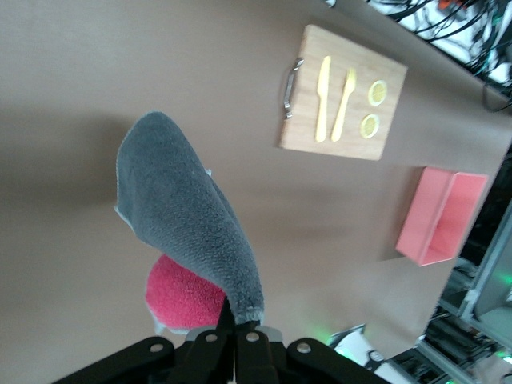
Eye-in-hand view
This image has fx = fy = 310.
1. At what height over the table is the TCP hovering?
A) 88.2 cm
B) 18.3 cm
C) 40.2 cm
C)
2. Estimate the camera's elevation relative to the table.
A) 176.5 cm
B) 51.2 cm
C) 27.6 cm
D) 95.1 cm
B)
